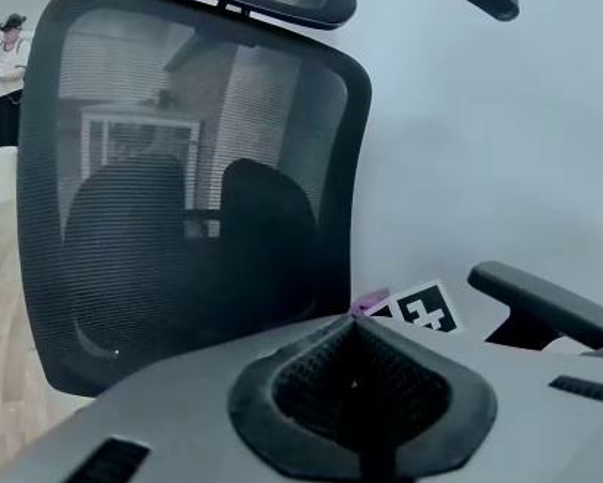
From where the camera sits, does the spot at pixel (387, 135) lie nearer than the spot at pixel (420, 334)? Return a boolean. false
camera to the spot at pixel (158, 284) distance pls
[centimetres] Just the number. 25.7
At what distance from the camera does the spot at pixel (246, 109) appear? [centimetres] Just the number. 28.0
